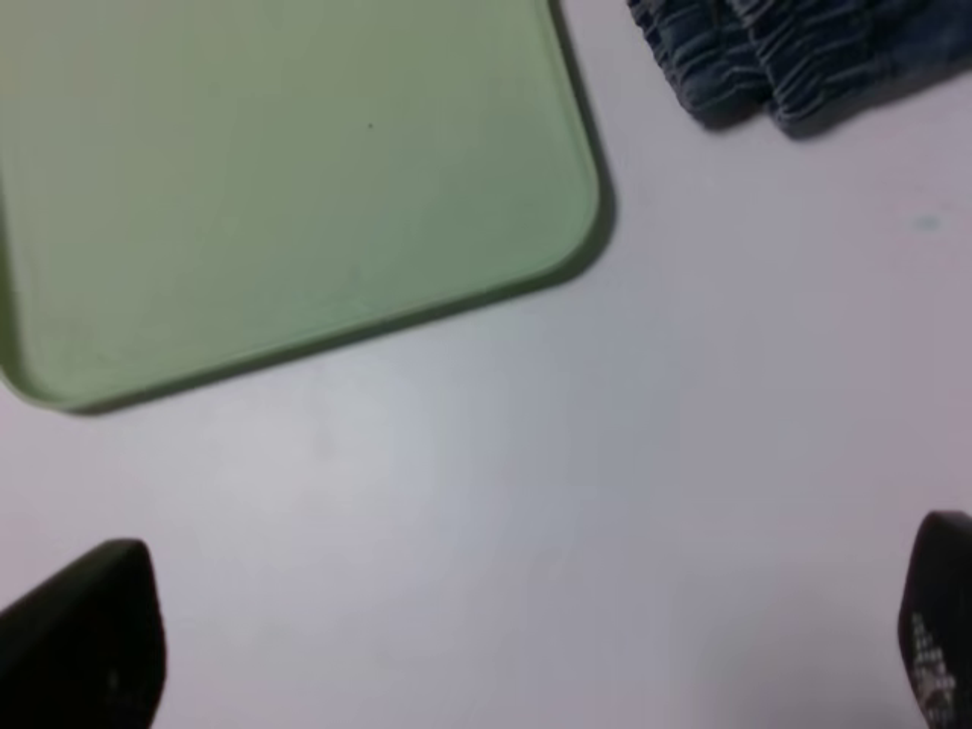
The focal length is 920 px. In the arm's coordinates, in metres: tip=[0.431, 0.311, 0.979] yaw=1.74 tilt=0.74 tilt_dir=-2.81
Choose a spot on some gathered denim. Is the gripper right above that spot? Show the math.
Gathered denim: at (760, 63)
Spot straight below the gripper: (589, 647)
Offset right in the picture ≈ 0.067 m
Offset up in the picture ≈ 0.185 m
Picture right, in the arm's axes = (cos(yaw), sin(yaw)) = (cos(1.74), sin(1.74)) = (-0.168, 0.986)
Picture up, in the arm's axes = (-sin(yaw), cos(yaw)) = (-0.986, -0.168)
Move = offset right × picture right + offset up × picture up = 0.067 × (-0.168, 0.986) + 0.185 × (-0.986, -0.168) = (-0.194, 0.035) m
New position = tip + move = (0.431, 0.311) + (-0.194, 0.035) = (0.237, 0.346) m
Distance to move = √((-0.194)² + 0.035²) = 0.197 m
Lined up (within 0.02 m)? 0.197 ≥ 0.02, so no
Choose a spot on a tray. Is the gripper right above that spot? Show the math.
Tray: at (275, 183)
Spot straight below the gripper: (589, 647)
Offset right in the picture ≈ -0.118 m
Offset up in the picture ≈ 0.181 m
Picture right, in the arm's axes = (cos(yaw), sin(yaw)) = (cos(1.74), sin(1.74)) = (-0.168, 0.986)
Picture up, in the arm's axes = (-sin(yaw), cos(yaw)) = (-0.986, -0.168)
Move = offset right × picture right + offset up × picture up = -0.118 × (-0.168, 0.986) + 0.181 × (-0.986, -0.168) = (-0.159, -0.147) m
New position = tip + move = (0.431, 0.311) + (-0.159, -0.147) = (0.272, 0.164) m
Distance to move = √((-0.159)² + (-0.147)²) = 0.217 m
Lined up (within 0.02 m)? 0.217 ≥ 0.02, so no
